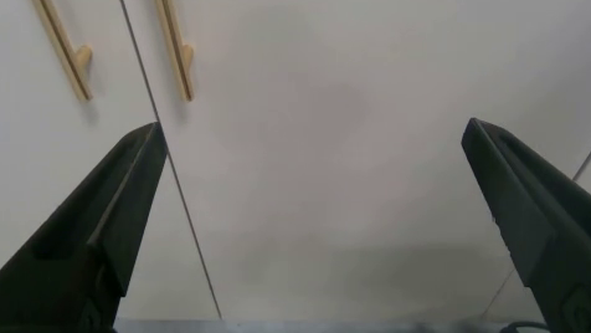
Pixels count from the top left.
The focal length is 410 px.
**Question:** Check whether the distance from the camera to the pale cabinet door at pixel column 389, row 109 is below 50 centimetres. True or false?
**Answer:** true

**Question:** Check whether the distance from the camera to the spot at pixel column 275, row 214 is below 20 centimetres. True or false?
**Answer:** false

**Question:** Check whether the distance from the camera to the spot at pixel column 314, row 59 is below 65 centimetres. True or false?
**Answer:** true

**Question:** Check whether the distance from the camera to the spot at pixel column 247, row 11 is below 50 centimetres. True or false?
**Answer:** true

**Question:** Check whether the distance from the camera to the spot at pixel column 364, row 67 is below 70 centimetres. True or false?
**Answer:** true

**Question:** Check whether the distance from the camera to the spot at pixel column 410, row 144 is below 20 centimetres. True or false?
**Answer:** false

